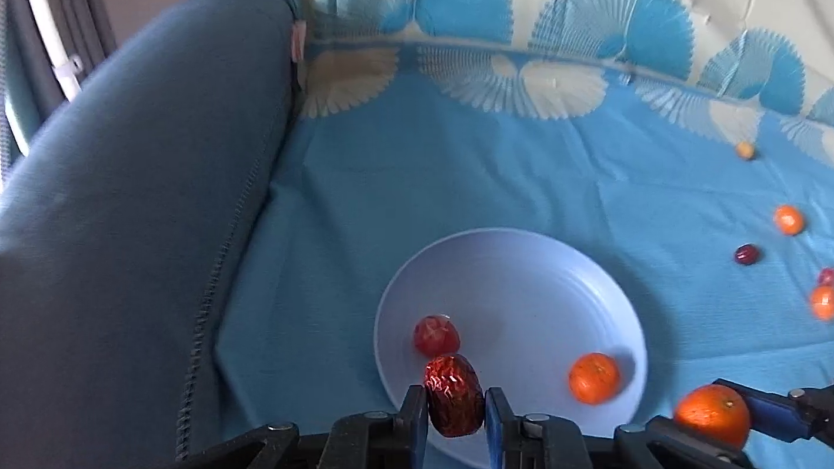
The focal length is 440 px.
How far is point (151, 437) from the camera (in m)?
0.188
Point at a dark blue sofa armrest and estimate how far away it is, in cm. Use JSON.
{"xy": [130, 228], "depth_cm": 21.0}
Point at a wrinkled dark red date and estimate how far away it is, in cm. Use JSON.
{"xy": [453, 394], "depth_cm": 14.3}
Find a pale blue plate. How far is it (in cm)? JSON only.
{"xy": [530, 299], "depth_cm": 34.5}
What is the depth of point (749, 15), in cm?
48.5
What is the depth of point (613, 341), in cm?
32.2
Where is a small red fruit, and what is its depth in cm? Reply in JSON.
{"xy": [436, 334], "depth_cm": 29.7}
